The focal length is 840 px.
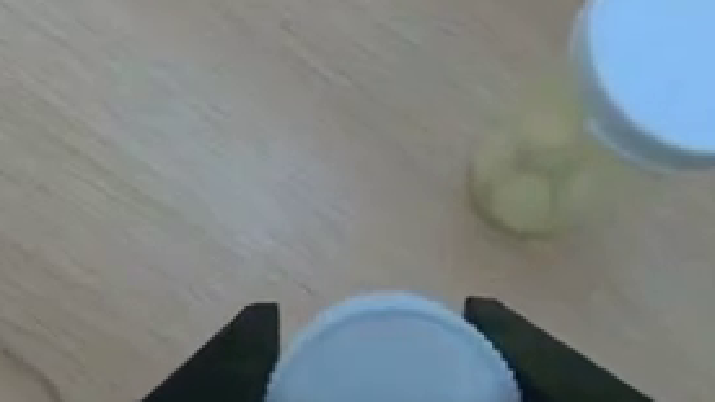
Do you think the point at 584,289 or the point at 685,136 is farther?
the point at 584,289

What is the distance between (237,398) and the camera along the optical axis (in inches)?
3.08

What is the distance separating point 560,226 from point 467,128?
0.025 metres

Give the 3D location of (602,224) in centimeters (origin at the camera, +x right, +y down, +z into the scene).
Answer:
(4.4, 0.4, 15.8)

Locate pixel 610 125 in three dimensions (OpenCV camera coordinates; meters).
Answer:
(0.030, -0.009, 0.102)

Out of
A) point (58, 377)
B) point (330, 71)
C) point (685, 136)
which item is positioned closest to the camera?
point (685, 136)

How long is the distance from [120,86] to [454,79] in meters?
0.063

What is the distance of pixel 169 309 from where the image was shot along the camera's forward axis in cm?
14.4

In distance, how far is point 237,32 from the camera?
0.518ft

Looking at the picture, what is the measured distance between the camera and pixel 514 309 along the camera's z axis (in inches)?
6.00

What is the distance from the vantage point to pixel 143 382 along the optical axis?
0.140 metres

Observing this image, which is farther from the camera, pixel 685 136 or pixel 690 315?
pixel 690 315

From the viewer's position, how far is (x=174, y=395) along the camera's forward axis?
7.6cm

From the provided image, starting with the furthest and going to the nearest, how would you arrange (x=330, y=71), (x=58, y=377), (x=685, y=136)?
(x=330, y=71) > (x=58, y=377) > (x=685, y=136)

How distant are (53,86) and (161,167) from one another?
0.084 ft

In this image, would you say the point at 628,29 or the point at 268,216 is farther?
the point at 268,216

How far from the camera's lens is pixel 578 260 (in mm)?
156

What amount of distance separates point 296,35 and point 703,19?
7.9cm

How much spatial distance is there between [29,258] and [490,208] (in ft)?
0.272

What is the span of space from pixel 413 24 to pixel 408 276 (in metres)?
0.049

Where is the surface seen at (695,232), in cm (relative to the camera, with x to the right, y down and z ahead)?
(6.2, 0.6, 16.0)

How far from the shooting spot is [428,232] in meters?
0.154

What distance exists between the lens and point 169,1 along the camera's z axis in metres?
0.158
